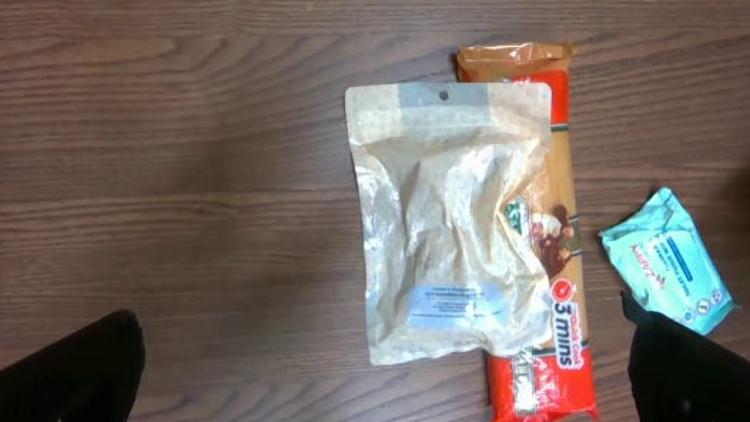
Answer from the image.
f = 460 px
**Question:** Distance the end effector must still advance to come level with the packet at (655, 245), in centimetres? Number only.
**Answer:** 25.8

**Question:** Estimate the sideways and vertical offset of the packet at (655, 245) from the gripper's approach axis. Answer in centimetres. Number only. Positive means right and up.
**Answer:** (+23.6, -15.7)

